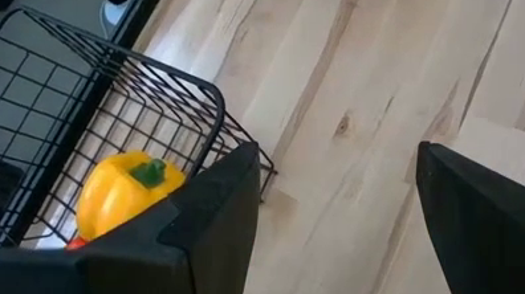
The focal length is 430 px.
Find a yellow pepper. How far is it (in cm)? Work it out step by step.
Pixel: (130, 182)
Opposite edges: (77, 214), (162, 160)
Apparent span = √((162 - 77)² + (214 - 160)²) = 101 px
Actual span ≈ 7.6 cm
Distance = focal length × actual span / apparent span = 430 × 7.6 / 101 = 32.4 cm
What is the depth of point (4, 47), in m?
2.156
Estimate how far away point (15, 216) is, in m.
0.441
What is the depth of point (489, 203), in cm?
7.2
